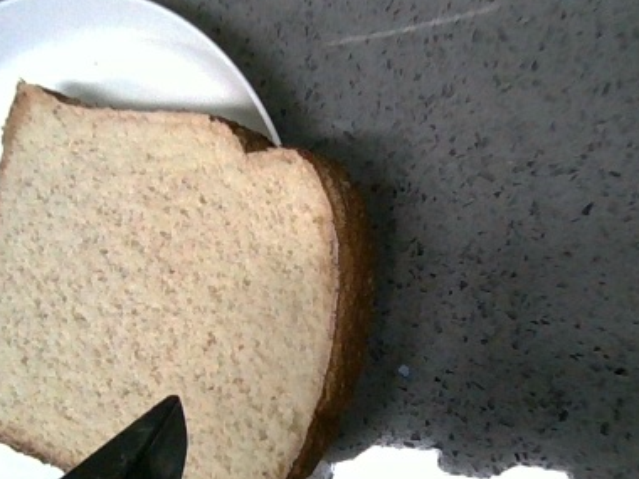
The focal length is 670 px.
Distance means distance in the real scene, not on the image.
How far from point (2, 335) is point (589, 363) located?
172 mm

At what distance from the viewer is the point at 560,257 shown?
166 mm

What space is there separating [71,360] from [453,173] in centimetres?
12.1

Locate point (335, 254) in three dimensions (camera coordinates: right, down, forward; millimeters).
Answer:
(4, 3, 151)

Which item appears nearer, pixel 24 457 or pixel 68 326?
pixel 68 326

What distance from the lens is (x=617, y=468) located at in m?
0.155

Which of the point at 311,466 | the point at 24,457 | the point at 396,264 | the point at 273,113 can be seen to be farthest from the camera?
the point at 24,457

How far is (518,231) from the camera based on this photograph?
0.171 meters

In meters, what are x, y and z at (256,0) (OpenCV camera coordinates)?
(-0.019, -0.073, 0.212)

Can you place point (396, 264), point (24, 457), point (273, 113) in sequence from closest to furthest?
point (396, 264) < point (273, 113) < point (24, 457)

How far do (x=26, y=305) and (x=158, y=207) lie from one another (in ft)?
0.193

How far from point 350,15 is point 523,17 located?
0.050m

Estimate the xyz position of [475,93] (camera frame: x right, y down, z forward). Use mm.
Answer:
(42, -40, 180)

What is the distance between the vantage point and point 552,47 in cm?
17.2

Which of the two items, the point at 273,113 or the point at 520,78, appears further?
the point at 273,113

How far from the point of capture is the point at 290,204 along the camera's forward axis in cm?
16.0

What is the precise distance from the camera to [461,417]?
173 millimetres

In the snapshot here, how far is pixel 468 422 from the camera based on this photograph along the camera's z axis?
0.172 meters

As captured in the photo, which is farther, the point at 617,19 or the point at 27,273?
the point at 27,273

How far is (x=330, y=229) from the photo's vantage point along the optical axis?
15.2 cm

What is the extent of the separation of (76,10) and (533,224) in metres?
0.156

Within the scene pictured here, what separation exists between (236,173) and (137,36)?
7.6 centimetres

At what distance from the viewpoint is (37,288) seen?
0.209 m
